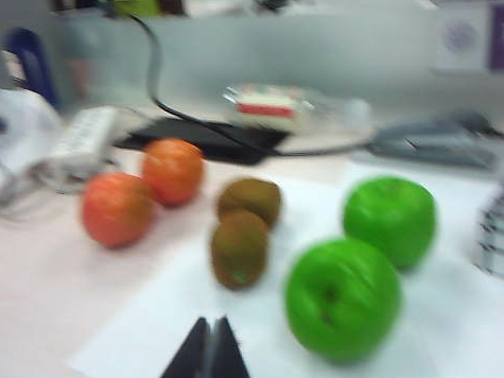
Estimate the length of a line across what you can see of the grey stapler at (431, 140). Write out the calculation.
True size ≈ 5.0 cm
Endpoints: (430, 161), (434, 117)
Size in pixels = sqrt((434 - 430)^2 + (161 - 117)^2) = 44 px
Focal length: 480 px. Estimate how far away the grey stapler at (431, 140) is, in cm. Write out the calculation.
Depth = focal length * true size / size in pixels = 480 * 5.0 / 44 = 54.5 cm
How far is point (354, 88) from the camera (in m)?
0.658
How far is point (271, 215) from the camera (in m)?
0.465
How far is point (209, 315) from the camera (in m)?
0.393
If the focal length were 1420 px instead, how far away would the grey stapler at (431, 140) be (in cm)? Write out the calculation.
Depth = focal length * true size / size in pixels = 1420 * 5.0 / 44 = 161.4 cm
